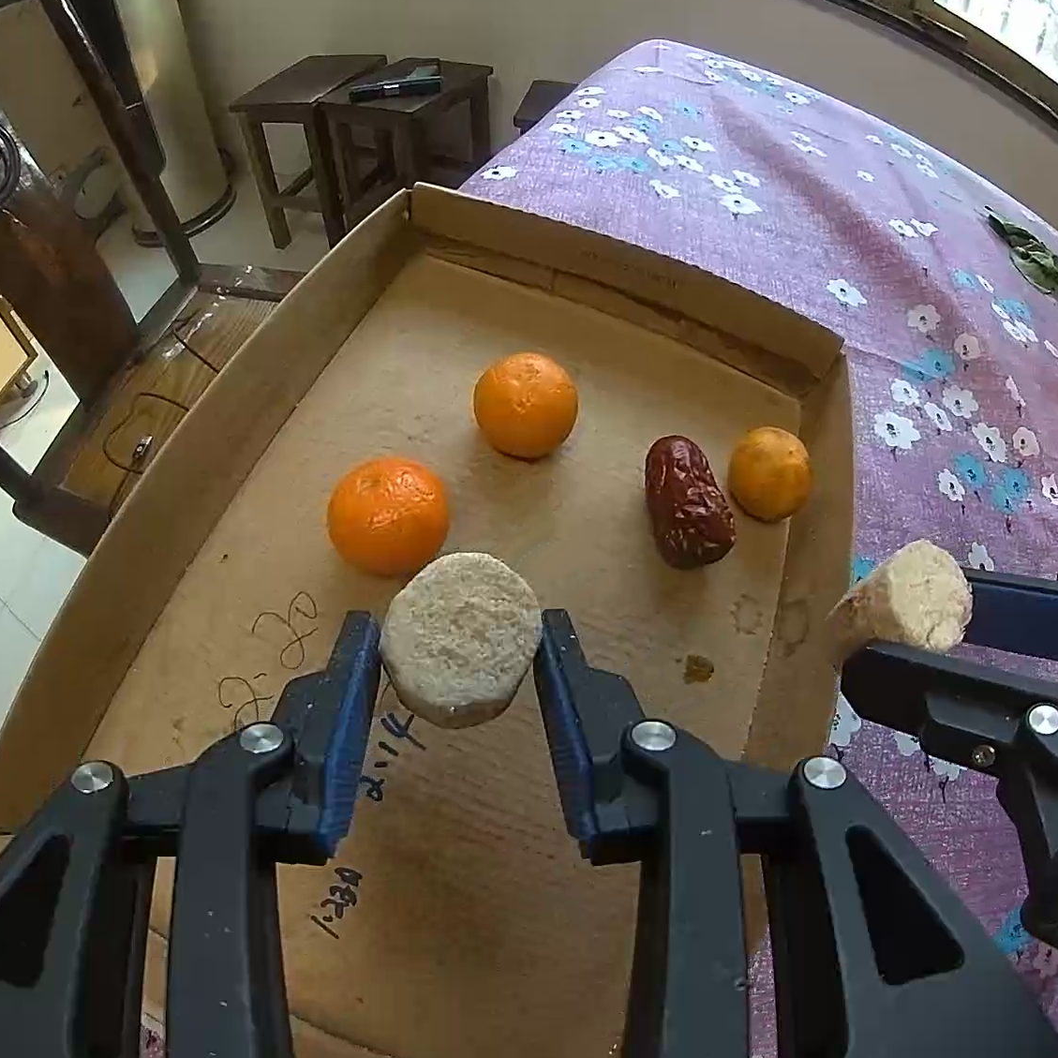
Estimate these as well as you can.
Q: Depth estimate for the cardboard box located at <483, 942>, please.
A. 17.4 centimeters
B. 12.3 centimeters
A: B.
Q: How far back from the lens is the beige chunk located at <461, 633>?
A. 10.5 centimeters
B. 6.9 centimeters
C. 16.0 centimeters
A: A.
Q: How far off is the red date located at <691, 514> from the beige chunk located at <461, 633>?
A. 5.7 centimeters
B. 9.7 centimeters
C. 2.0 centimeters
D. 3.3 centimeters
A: B.
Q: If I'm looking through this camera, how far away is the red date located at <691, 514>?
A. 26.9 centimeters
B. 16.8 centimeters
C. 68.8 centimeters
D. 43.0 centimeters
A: B.
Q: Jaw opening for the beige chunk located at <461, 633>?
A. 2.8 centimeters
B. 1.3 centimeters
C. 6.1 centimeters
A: A.
